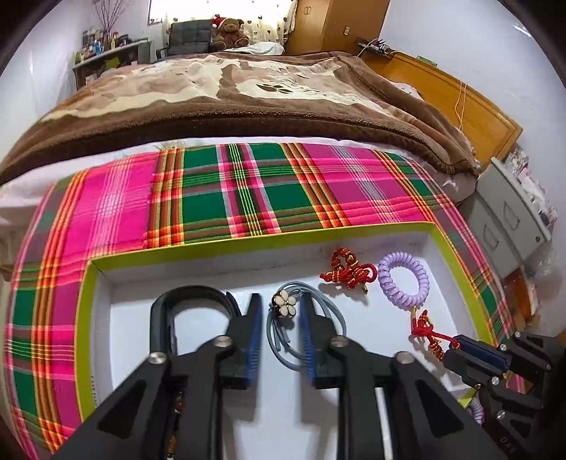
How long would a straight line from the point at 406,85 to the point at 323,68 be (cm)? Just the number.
57.1
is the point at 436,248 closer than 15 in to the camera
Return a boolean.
true
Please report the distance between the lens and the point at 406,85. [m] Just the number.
0.967
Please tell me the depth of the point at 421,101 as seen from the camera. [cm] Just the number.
63.1
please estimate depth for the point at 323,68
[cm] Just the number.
107.6
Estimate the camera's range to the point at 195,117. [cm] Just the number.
29.9
